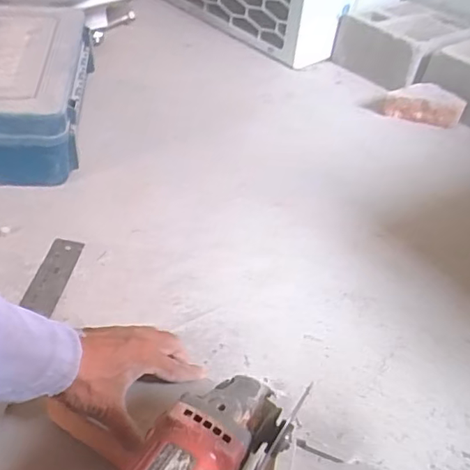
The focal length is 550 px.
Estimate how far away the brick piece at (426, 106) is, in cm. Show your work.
Edges: (383, 96), (463, 112)
True size ~ 15.9 cm
Size in pixels = sqrt((463 - 383)**2 + (112 - 96)**2) = 82 px
Depth = focal length * true size / size in pixels = 550 * 15.9 / 82 = 106.6 cm
